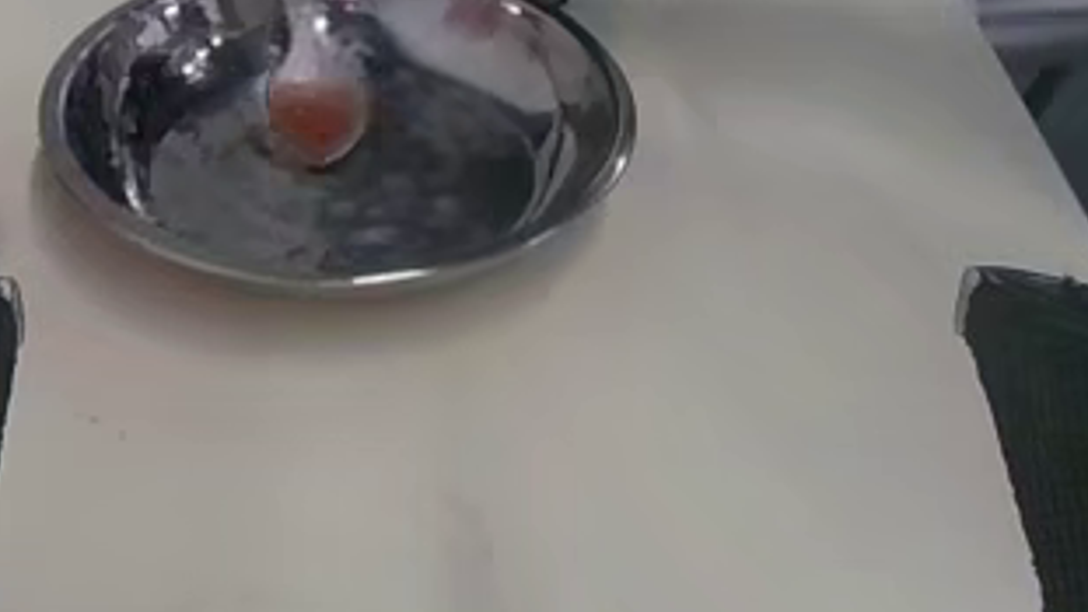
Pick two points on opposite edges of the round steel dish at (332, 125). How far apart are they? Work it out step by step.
Actual span ≈ 13.7 cm
Opposite edges: (43, 125), (631, 125)
Span in the image = 631 - 43 = 588 px
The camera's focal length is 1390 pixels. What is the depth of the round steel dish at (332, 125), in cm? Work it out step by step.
Distance from the camera = focal length × actual span / span in the image = 1390 × 13.7 / 588 = 32.4 cm
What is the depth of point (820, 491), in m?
0.27
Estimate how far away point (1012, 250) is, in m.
0.32
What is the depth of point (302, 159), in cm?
34.5
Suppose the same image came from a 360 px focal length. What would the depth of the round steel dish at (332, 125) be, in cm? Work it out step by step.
Distance from the camera = focal length × actual span / span in the image = 360 × 13.7 / 588 = 8.4 cm
